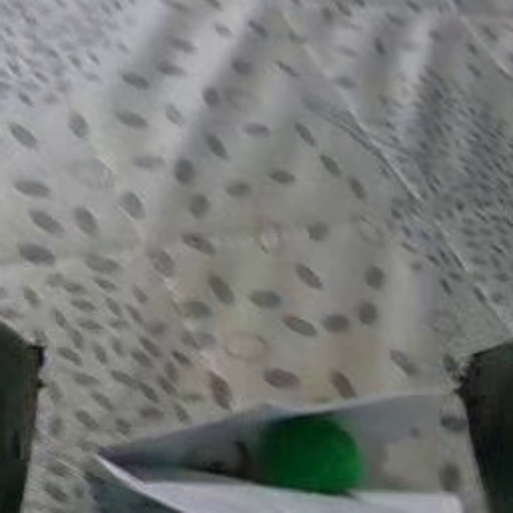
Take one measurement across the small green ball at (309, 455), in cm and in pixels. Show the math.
True size ≈ 2.1 cm
Endpoints: (254, 455), (358, 455)
Size in the image = 358 - 254 = 104 px
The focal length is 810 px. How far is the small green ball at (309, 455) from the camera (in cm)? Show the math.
Depth = focal length * true size / size in the image = 810 * 2.1 / 104 = 16.4 cm
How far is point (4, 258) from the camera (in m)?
0.17
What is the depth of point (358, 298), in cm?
21.0
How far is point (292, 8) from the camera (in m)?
0.28
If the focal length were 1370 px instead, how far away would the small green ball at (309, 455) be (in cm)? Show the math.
Depth = focal length * true size / size in the image = 1370 * 2.1 / 104 = 27.7 cm
